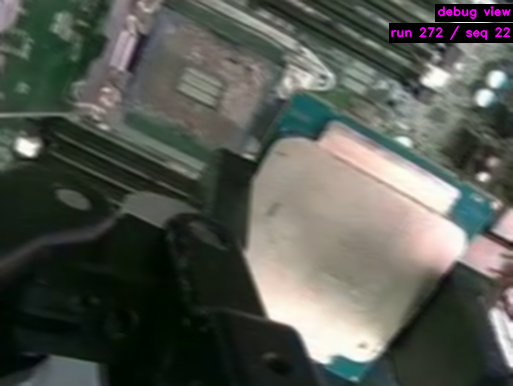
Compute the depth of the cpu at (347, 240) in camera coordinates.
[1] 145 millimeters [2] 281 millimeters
[1] 145 millimeters
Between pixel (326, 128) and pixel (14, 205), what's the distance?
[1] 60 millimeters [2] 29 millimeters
[1] 60 millimeters
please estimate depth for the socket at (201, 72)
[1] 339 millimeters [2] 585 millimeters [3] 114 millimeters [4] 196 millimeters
[1] 339 millimeters
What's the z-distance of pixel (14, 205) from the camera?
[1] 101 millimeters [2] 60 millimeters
[1] 101 millimeters
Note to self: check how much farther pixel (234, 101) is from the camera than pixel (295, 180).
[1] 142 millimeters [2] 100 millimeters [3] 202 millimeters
[3] 202 millimeters
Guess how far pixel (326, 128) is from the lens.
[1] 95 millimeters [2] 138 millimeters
[2] 138 millimeters
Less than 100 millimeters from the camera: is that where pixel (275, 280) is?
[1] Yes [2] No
[2] No
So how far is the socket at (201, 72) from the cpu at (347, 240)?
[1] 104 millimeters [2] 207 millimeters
[2] 207 millimeters
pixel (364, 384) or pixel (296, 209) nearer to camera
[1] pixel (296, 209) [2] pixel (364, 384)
[1] pixel (296, 209)
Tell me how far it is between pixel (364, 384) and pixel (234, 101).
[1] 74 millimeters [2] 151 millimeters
[2] 151 millimeters
